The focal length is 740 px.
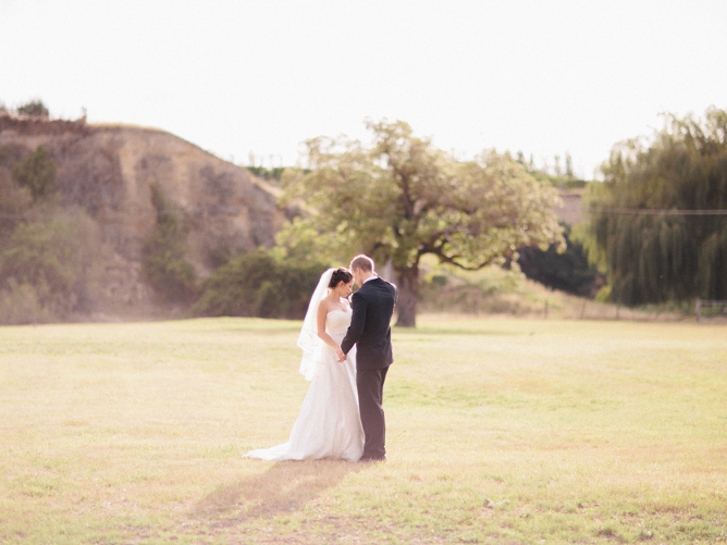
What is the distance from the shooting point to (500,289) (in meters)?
57.5

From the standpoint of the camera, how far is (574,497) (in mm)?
7015

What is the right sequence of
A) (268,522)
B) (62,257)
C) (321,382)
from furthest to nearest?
1. (62,257)
2. (321,382)
3. (268,522)

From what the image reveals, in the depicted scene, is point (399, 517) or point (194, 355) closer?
point (399, 517)

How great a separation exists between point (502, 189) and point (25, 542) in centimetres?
3167

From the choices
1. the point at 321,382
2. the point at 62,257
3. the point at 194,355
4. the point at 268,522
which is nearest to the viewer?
the point at 268,522

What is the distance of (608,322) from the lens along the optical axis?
42.1m

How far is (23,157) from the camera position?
2044 inches

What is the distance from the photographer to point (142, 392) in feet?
49.8

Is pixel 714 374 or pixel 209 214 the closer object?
pixel 714 374

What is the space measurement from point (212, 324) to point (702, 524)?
31.6 metres

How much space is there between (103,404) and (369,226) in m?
21.7

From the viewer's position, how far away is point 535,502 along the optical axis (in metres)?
6.92

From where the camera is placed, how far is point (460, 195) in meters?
35.1

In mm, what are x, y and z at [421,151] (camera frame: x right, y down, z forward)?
(2757, -5722, 34875)

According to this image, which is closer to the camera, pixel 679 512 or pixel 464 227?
pixel 679 512

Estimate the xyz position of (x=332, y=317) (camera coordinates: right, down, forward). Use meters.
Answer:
(-0.37, 0.53, 8.73)

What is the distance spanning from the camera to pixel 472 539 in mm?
6034

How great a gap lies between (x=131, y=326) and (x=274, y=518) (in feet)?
98.8

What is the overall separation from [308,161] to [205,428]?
85.7ft

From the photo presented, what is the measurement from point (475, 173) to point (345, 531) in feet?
101

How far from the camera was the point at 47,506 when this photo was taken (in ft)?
21.3

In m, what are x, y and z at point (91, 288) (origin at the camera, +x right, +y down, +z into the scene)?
(-18.91, 1.14, 51.15)
